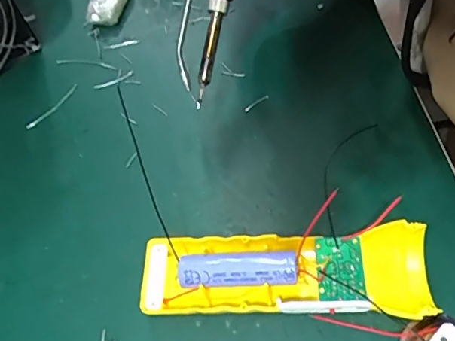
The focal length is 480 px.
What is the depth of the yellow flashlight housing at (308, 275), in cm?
27.4
